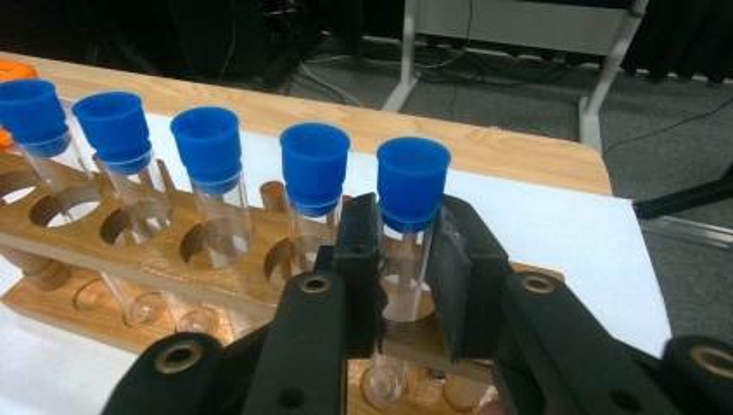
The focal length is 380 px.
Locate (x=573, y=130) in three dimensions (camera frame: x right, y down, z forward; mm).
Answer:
(799, -295, 1441)

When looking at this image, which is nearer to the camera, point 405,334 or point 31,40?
point 405,334

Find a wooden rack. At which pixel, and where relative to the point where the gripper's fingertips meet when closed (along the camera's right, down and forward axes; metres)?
(163, 260), offset (-0.070, 0.010, 0.001)

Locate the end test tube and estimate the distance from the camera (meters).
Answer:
[412,184], 0.074 meters

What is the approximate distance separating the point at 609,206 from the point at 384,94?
150.7 cm

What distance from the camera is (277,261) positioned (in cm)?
12.0

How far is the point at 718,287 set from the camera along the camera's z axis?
0.96m

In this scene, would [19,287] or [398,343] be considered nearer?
[398,343]

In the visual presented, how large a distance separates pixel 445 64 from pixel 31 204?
190.3cm

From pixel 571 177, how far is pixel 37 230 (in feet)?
1.08

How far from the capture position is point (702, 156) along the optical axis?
131.5 cm

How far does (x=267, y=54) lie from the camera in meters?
1.56

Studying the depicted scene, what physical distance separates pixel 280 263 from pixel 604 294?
0.18 meters

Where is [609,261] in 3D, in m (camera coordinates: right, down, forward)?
(0.141, 0.032, 0.216)

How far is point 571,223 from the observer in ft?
0.79

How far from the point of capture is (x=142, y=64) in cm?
139.8

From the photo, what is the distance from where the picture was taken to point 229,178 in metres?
0.10

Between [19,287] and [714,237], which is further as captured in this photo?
[714,237]

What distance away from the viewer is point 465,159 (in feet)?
1.04
